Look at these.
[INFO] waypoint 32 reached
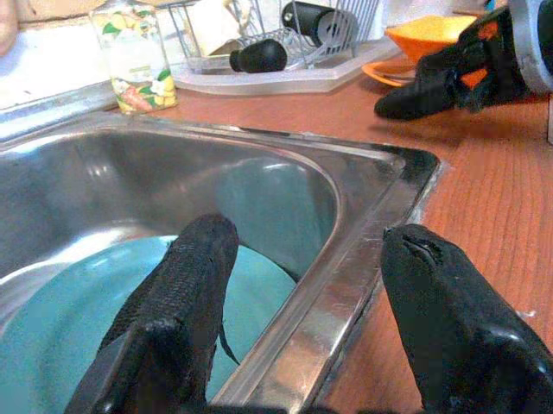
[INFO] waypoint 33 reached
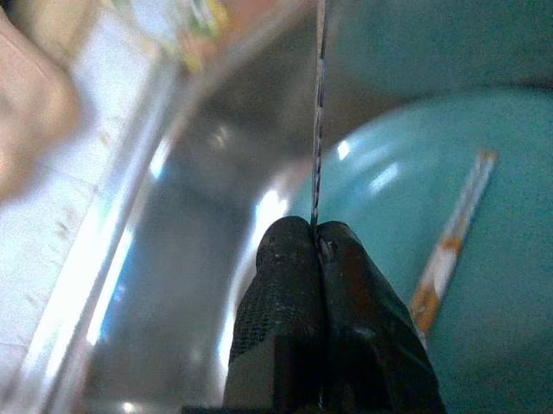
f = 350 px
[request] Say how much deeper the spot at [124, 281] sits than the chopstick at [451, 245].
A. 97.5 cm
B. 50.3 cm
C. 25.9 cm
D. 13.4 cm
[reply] D
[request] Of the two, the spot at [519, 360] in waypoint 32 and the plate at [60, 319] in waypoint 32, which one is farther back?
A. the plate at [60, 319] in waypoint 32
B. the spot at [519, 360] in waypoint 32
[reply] A
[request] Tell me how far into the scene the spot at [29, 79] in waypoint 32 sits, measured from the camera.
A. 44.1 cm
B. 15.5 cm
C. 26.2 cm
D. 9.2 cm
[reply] A
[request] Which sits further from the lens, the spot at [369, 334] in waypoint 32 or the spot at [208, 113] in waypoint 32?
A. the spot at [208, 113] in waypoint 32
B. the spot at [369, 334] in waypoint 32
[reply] A
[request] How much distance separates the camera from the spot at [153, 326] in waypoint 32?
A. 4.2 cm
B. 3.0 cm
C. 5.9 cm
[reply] C
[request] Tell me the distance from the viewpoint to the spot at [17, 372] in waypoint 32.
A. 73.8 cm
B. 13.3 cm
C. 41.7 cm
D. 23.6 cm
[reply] D
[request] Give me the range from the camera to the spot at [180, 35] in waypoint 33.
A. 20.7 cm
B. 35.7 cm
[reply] B
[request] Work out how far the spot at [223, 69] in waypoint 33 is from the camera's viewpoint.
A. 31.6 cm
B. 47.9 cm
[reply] A
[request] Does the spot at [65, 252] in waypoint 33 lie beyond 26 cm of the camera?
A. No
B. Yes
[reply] B
